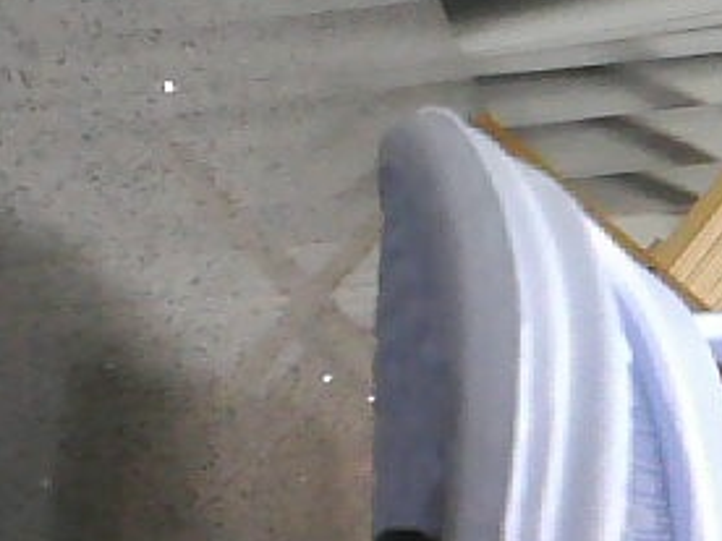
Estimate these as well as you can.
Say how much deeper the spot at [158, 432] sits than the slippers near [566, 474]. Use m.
The spot at [158, 432] is farther by 0.308 m.
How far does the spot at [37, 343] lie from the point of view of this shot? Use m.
Looks like 0.340 m.
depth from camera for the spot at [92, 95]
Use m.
Around 0.378 m.
